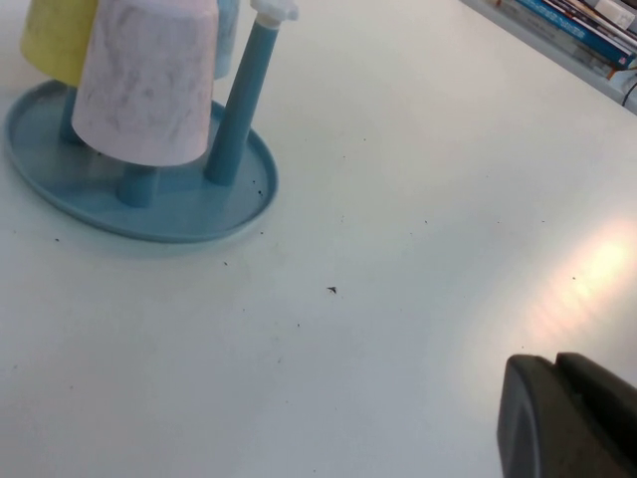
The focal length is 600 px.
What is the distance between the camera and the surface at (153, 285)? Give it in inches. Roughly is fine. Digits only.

14

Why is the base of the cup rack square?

The base of the rack is actually round, not square.

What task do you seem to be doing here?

I seem to be hanging cups on a rack or taking them off it.

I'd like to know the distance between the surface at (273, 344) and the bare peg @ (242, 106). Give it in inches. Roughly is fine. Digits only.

7

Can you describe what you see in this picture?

A blue round-based rack with upside-down cups on its pegs stands on a white table, with some books at the far corner and a dark gripper at the lower right.

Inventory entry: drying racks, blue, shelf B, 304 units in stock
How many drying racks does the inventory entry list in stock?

304 units

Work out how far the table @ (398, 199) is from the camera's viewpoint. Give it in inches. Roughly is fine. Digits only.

21

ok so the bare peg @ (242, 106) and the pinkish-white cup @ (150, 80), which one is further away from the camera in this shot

bare peg

